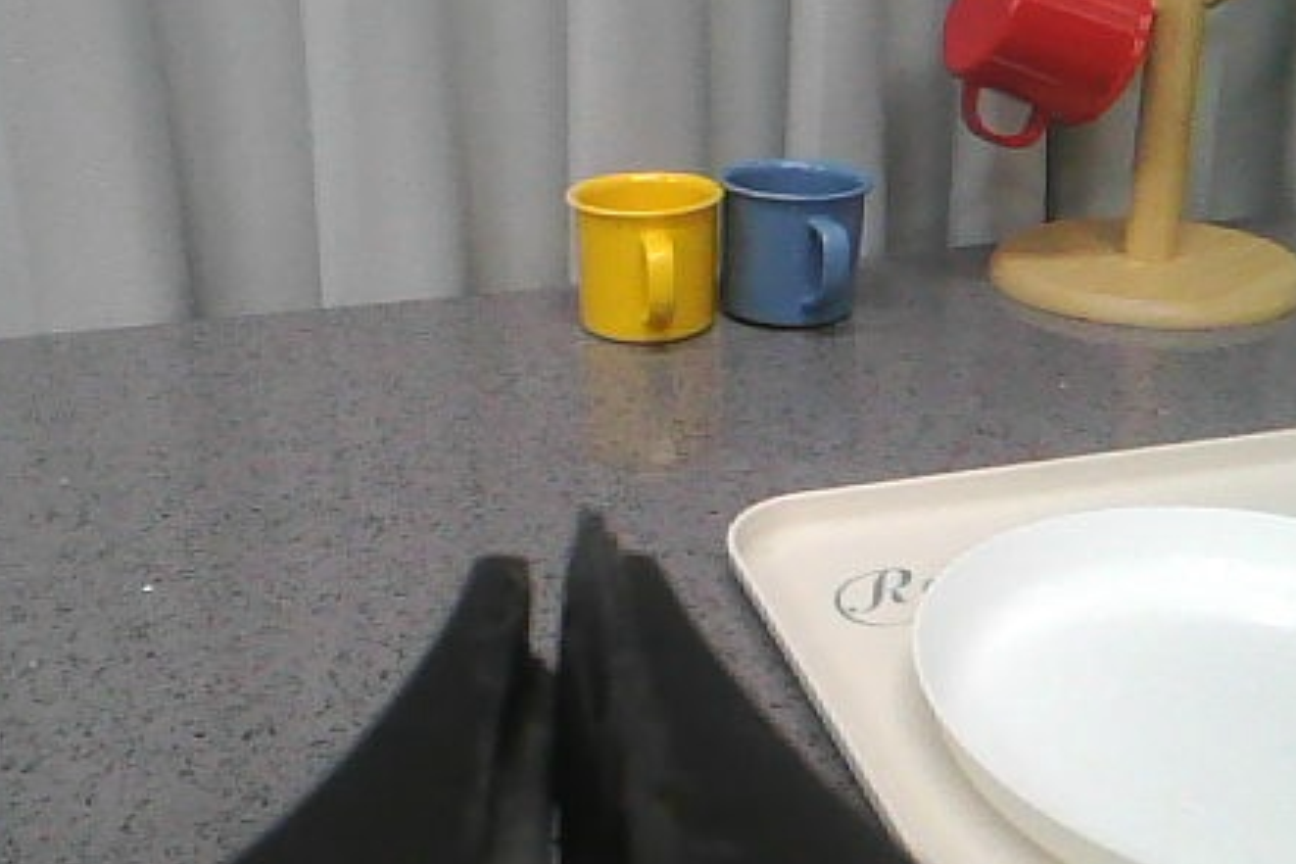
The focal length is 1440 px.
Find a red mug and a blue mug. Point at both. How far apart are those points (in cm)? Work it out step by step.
Red mug: at (1041, 39), depth ≈ 65.9 cm
Blue mug: at (794, 245), depth ≈ 68.4 cm
Difference in the image plane ≈ 14.2 cm
Depth difference = 68.4 − 65.9 = 2.5 cm
Total distance = √(difference in the image plane² + depth difference²) = √(14.2² + 2.5²) = 14.4 cm
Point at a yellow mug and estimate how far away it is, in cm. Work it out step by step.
Location: (645, 257)
Opposite edges: (577, 258), (718, 258)
Size in pixels = 718 − 577 = 141 px
Real size ≈ 6.8 cm
Distance = focal length × real size / size in pixels = 1440 × 6.8 / 141 = 69.4 cm
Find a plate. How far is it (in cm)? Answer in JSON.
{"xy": [1235, 715], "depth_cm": 39.3}
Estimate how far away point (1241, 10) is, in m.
0.815
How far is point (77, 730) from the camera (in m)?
0.416
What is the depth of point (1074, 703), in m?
0.402
